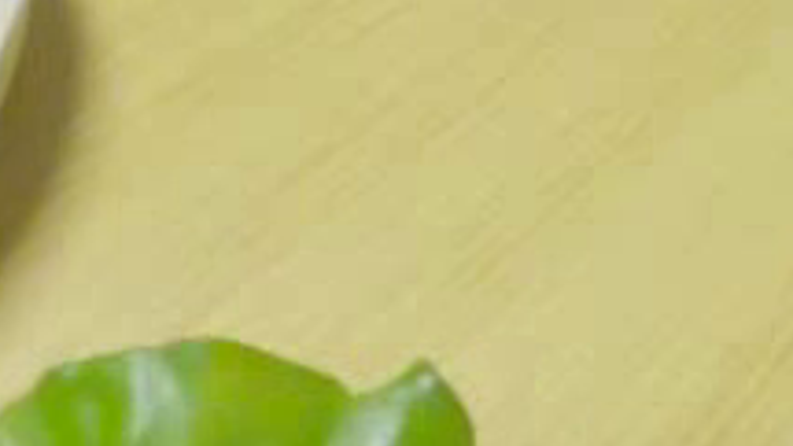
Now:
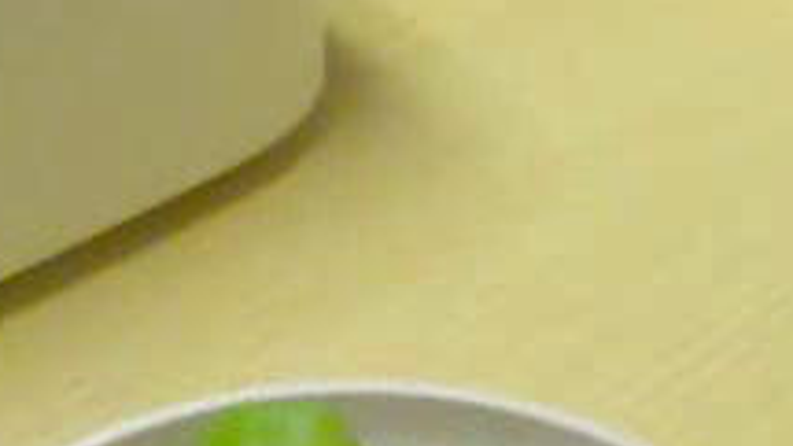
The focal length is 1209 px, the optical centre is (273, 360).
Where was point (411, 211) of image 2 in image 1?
out of view
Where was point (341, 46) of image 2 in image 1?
out of view
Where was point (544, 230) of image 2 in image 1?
out of view
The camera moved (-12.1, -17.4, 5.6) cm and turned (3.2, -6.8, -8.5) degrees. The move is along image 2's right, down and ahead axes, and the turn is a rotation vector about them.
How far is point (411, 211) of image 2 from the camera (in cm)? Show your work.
Match in image 1: out of view, so can't triangulate
Estimated depth ~ 30.2 cm
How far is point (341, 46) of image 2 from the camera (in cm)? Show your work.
Match in image 1: out of view, so can't triangulate
Estimated depth ~ 34.2 cm
